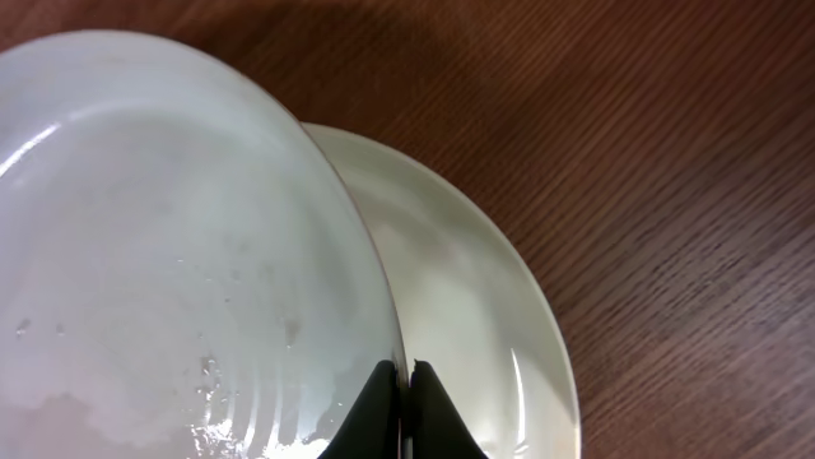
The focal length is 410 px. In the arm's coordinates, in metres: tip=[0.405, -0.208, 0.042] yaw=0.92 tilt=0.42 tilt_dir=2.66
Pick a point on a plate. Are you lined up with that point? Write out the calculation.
Plate: pixel (476, 319)
Going straight down, the gripper lands at: (414, 325)
Gap right in the image ≈ 0.022 m
Gap up in the image ≈ 0.003 m
Image right, in the arm's axes = (cos(yaw), sin(yaw)) = (cos(0.92), sin(0.92)) = (0.606, 0.796)
Image up, in the arm's axes = (-sin(yaw), cos(yaw)) = (-0.796, 0.606)
Move = gap right × image right + gap up × image up = 0.022 × (0.606, 0.796) + 0.003 × (-0.796, 0.606) = (0.011, 0.019) m
New position = tip + move = (0.405, -0.208) + (0.011, 0.019) = (0.416, -0.189) m
Distance to move = √(0.011² + 0.019²) = 0.022 m
Lined up (within 0.02 m)? 0.022 ≥ 0.02, so no
